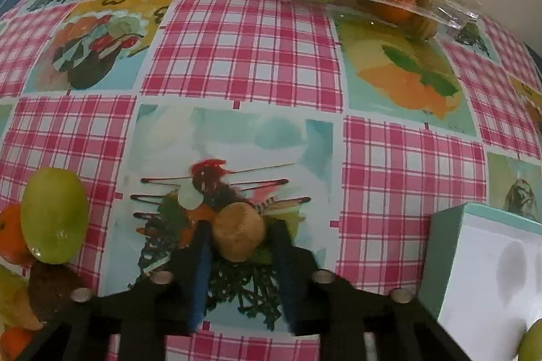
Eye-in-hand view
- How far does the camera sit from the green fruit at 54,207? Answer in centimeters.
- 10.0 cm
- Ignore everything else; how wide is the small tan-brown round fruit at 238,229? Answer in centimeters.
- 2.4 cm
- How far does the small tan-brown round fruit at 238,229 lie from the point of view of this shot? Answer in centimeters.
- 10.7 cm
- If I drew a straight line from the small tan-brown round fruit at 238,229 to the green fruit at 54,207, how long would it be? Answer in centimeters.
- 8.6 cm
